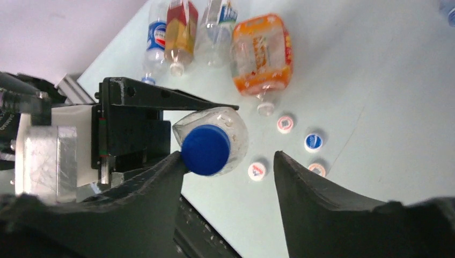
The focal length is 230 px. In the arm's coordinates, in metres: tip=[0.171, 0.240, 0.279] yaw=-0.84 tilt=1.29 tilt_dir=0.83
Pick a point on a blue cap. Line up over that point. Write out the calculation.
Blue cap: at (206, 145)
Where the gripper would land: (228, 157)
Error right in the picture ≈ -0.006 m
Error up in the picture ≈ 0.003 m
Picture right, in the arm's axes = (cos(yaw), sin(yaw)) = (cos(-0.84), sin(-0.84)) = (0.667, -0.745)
Picture up, in the arm's axes = (-sin(yaw), cos(yaw)) = (0.745, 0.667)
Move = error right × picture right + error up × picture up = -0.006 × (0.667, -0.745) + 0.003 × (0.745, 0.667) = (-0.002, 0.006) m
Goal = tip + move = (0.171, 0.240) + (-0.002, 0.006) = (0.169, 0.246) m
Length of the move = √((-0.002)² + 0.006²) = 0.006 m
Lined up before the move (within 0.02 m)? 0.006 < 0.02, so yes
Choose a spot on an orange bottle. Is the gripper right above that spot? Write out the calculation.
Orange bottle: at (261, 62)
Where the gripper would land: (228, 157)
Error right in the picture ≈ -0.013 m (as if seen from straight overhead; perspective puts the point's pixel right of the landing spot)
Error up in the picture ≈ 0.246 m
Picture right, in the arm's axes = (cos(yaw), sin(yaw)) = (cos(-0.84), sin(-0.84)) = (0.667, -0.745)
Picture up, in the arm's axes = (-sin(yaw), cos(yaw)) = (0.745, 0.667)
Move = error right × picture right + error up × picture up = -0.013 × (0.667, -0.745) + 0.246 × (0.745, 0.667) = (0.175, 0.174) m
Goal = tip + move = (0.171, 0.240) + (0.175, 0.174) = (0.346, 0.414) m
Length of the move = √(0.175² + 0.174²) = 0.247 m
Lined up (within 0.02 m)? 0.247 ≥ 0.02, so no
